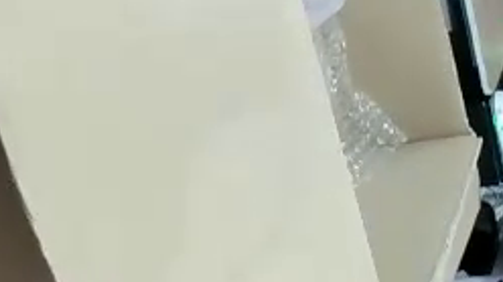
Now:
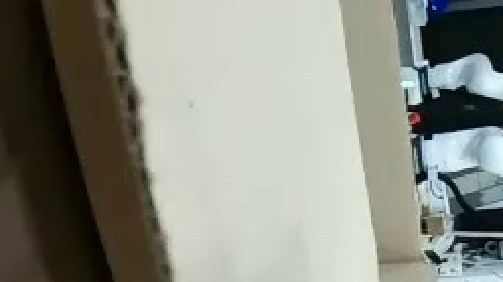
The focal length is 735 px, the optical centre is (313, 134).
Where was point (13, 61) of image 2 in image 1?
out of view
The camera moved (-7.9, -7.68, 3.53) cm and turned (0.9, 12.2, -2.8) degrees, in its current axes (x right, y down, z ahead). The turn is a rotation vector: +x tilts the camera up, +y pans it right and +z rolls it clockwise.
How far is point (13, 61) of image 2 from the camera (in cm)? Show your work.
In image 1: out of view, so can't triangulate
Depth ≈ 21.5 cm
